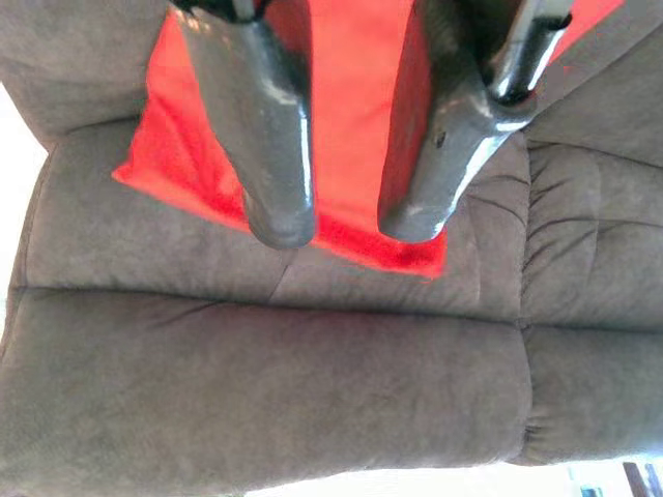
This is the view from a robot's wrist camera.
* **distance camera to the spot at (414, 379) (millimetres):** 517
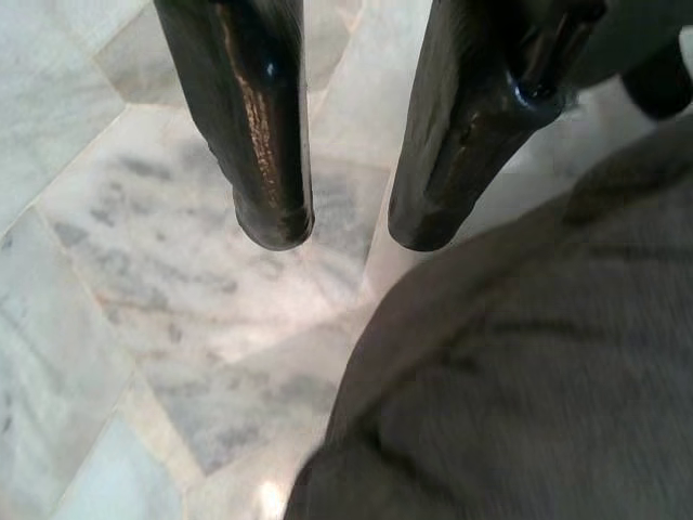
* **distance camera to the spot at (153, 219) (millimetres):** 643
